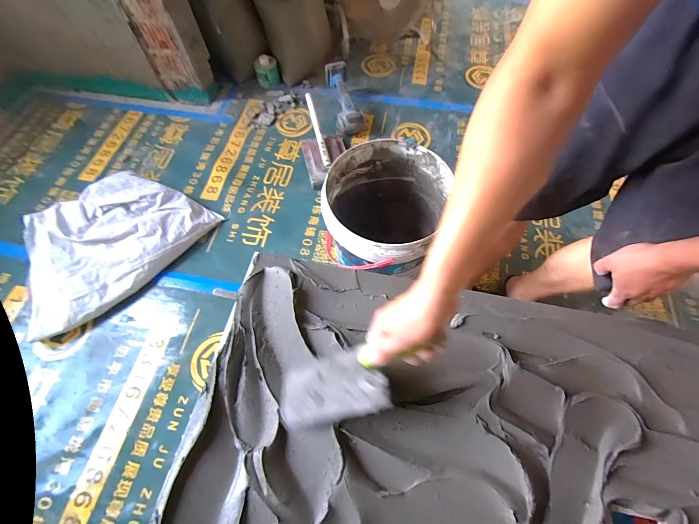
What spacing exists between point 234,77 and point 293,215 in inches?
30.58

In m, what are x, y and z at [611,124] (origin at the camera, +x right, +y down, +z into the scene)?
(0.367, -0.192, 0.430)

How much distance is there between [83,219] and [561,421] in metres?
1.300

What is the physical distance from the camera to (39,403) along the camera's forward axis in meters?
0.851

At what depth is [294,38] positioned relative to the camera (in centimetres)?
129.2

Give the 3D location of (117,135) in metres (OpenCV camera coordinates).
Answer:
(-0.912, -0.497, 1.252)

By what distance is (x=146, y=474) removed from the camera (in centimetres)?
78.8

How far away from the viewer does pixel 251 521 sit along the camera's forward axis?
1.462 ft

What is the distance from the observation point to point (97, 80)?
134.7cm

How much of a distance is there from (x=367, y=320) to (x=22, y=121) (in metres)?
1.626

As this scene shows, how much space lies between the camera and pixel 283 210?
1116 mm

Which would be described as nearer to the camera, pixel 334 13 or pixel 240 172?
pixel 240 172

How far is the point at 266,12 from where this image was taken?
1221 mm

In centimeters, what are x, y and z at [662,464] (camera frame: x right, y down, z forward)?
(46.0, 29.7, 45.6)

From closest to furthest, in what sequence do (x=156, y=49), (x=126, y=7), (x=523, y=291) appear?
(x=523, y=291), (x=126, y=7), (x=156, y=49)

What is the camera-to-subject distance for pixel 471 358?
21.43 inches

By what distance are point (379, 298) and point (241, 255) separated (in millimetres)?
625

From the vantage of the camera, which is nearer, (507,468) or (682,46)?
(682,46)

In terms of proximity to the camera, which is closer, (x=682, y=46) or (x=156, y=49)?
(x=682, y=46)

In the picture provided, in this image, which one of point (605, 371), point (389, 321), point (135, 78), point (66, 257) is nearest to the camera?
point (389, 321)

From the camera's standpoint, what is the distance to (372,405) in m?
0.446

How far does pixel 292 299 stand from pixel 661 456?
0.619 m

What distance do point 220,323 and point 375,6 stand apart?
1444 mm
